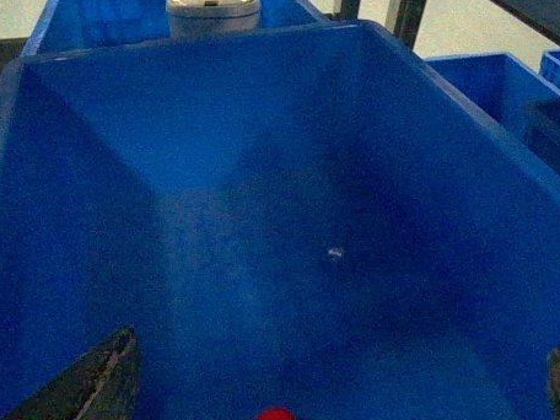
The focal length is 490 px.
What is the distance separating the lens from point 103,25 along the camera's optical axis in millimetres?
843

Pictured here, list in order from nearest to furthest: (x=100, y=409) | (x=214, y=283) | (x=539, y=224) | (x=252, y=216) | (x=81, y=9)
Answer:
(x=100, y=409) → (x=539, y=224) → (x=214, y=283) → (x=252, y=216) → (x=81, y=9)

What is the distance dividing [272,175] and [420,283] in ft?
0.735

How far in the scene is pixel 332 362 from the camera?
1.284 ft

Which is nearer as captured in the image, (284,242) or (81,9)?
(284,242)

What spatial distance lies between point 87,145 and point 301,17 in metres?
0.336

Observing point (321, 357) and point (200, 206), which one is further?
point (200, 206)

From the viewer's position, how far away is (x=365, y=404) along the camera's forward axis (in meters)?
0.362

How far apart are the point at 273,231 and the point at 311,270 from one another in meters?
0.068

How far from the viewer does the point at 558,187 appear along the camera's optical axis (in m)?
0.288

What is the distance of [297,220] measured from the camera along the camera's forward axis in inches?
20.83

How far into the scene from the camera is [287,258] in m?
0.488

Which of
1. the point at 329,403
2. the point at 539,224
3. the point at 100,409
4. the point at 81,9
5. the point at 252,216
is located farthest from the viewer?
the point at 81,9

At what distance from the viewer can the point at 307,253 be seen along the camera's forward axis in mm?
492

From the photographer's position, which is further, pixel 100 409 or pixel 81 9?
pixel 81 9

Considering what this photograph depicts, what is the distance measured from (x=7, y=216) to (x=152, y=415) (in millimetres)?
178

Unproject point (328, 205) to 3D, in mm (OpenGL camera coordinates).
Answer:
(55, 5, -544)

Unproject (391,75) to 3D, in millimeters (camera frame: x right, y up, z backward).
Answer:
(107, 129, -470)

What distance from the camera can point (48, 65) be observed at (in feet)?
1.475

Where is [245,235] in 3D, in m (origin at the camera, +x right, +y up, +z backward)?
(-0.036, -0.027, -0.514)

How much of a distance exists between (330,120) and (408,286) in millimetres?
215

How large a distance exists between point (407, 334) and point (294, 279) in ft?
0.387

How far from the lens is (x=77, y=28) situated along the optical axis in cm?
76.8
